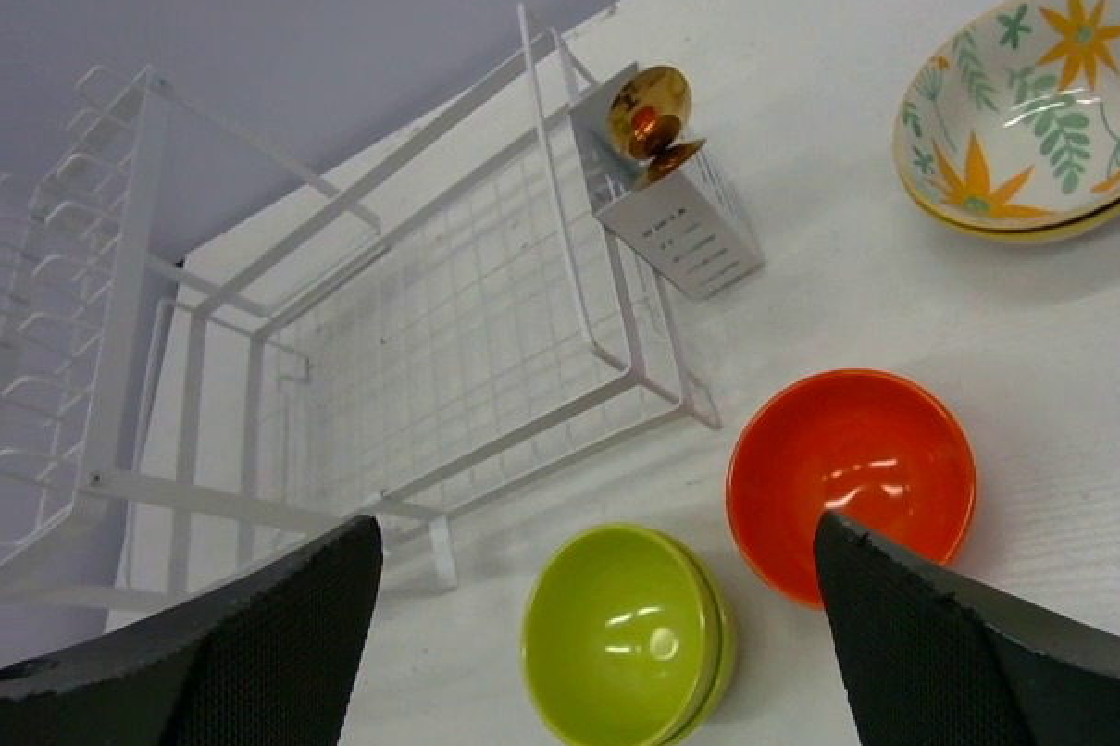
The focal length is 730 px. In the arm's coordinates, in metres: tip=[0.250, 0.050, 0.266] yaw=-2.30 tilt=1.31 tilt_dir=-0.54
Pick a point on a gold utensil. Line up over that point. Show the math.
Gold utensil: at (647, 115)
Spot straight below the gripper: (904, 621)
Gap right in the image ≈ -0.036 m
Gap up in the image ≈ 0.192 m
Image right, in the arm's axes = (cos(yaw), sin(yaw)) = (cos(-2.30), sin(-2.30)) = (-0.666, -0.746)
Image up, in the arm's axes = (-sin(yaw), cos(yaw)) = (0.746, -0.666)
Move = gap right * image right + gap up * image up = -0.036 * (-0.666, -0.746) + 0.192 * (0.746, -0.666) = (0.167, -0.101) m
Goal = tip + move = (0.250, 0.050) + (0.167, -0.101) = (0.417, -0.051) m
Length of the move = sqrt(0.167^2 + (-0.101)^2) = 0.195 m
Lined up already (within 0.02 m)? 0.195 >= 0.02, so no
